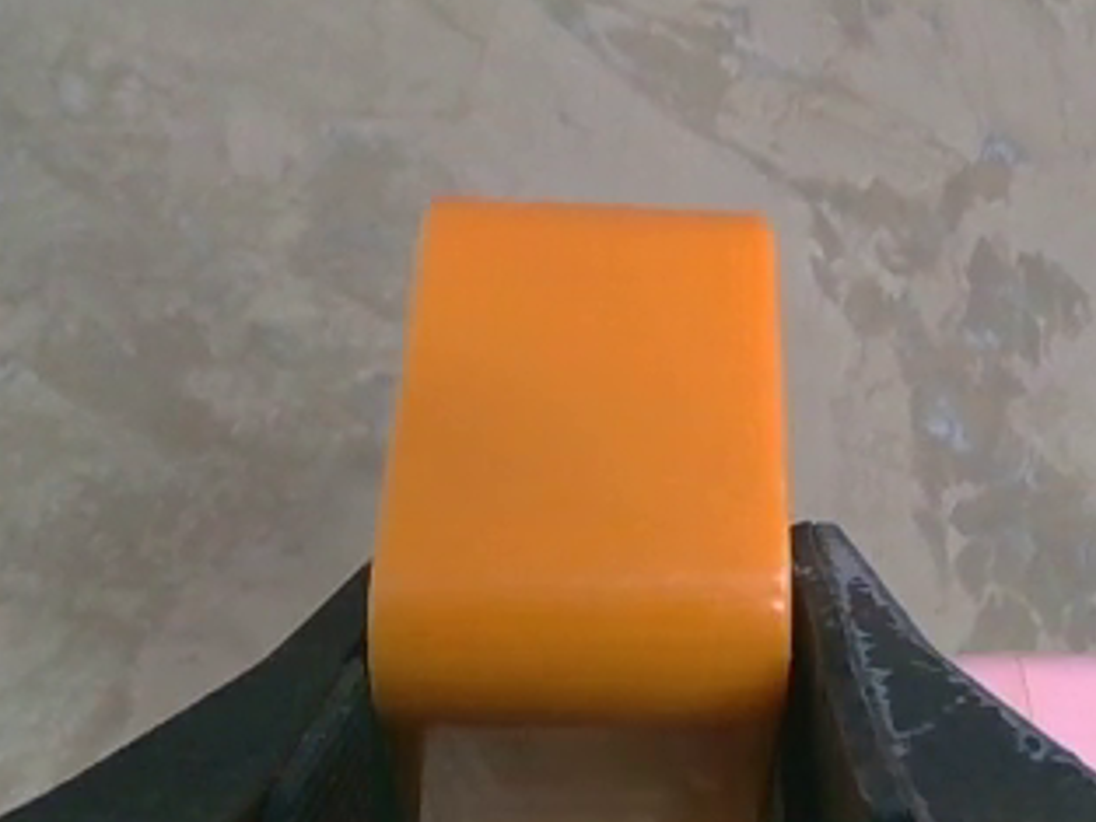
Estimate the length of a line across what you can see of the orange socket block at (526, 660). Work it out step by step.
True size ≈ 3.0 cm
Edge pixels: (374, 653), (787, 673)
Size in the image = √((787 - 374)² + (673 - 653)²) = 413 px
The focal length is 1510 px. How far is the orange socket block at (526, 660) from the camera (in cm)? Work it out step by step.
Depth = focal length · true size / size in the image = 1510 · 3.0 / 413 = 11.0 cm
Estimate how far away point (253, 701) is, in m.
0.10
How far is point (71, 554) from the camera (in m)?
0.29
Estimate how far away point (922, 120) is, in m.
0.48
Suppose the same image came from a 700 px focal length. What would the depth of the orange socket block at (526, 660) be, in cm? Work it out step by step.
Depth = focal length · true size / size in the image = 700 · 3.0 / 413 = 5.1 cm
